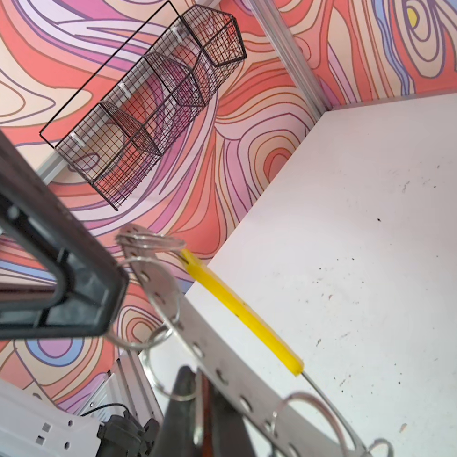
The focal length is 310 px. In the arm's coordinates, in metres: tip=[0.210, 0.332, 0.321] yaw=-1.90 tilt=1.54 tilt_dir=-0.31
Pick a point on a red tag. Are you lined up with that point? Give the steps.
Red tag: at (206, 424)
Spot straight below the gripper: (193, 382)
Offset right in the image ≈ 0.012 m
Offset up in the image ≈ -0.018 m
Image right, in the arm's axes = (cos(yaw), sin(yaw)) = (cos(-1.90), sin(-1.90)) = (-0.323, -0.946)
Image up, in the arm's axes = (-sin(yaw), cos(yaw)) = (0.946, -0.323)
Move = offset right × image right + offset up × image up = 0.012 × (-0.323, -0.946) + (-0.018) × (0.946, -0.323) = (-0.021, -0.006) m
Goal = tip + move = (0.210, 0.332) + (-0.021, -0.006) = (0.189, 0.326) m
Length of the move = √((-0.021)² + (-0.006)²) = 0.022 m
Lined up (within 0.02 m)? 0.022 ≥ 0.02, so no
